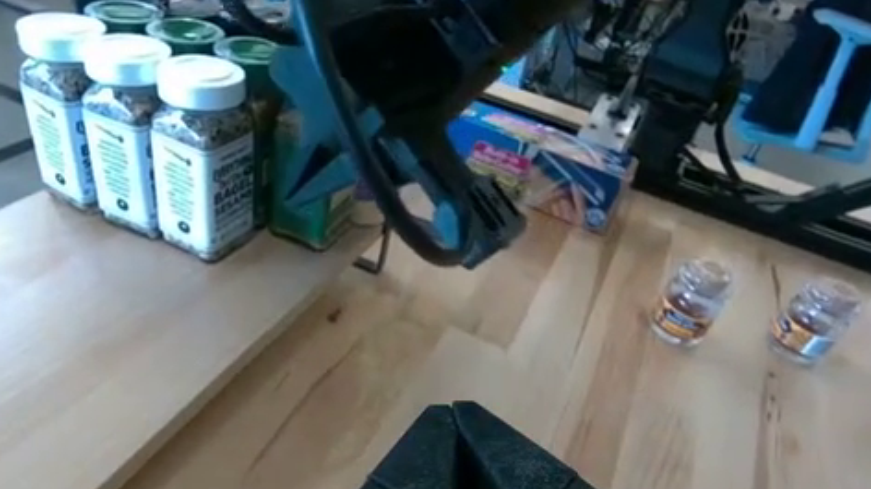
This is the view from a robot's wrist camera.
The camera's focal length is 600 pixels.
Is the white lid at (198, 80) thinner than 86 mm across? Yes.
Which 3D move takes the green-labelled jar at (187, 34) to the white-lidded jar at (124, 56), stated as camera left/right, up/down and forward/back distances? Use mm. left: 20; down: 29; back: 36
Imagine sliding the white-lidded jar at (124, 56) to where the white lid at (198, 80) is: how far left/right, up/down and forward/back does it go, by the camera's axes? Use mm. right: 41; down: 16; back: 8
